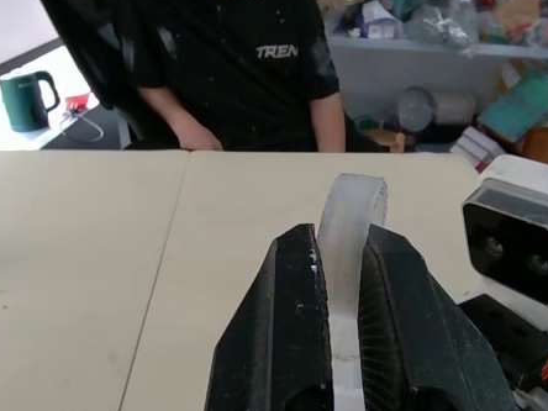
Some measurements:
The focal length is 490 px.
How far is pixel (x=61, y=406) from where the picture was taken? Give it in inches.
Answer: ~13in.
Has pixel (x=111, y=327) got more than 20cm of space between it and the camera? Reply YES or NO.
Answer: YES.
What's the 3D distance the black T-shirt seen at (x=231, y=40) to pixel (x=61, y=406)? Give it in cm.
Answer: ~73cm.
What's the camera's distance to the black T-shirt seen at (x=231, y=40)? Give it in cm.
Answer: ~91cm.
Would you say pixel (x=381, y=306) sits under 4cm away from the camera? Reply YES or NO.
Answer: NO.
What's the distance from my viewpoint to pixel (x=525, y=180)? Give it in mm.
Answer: ~173mm.
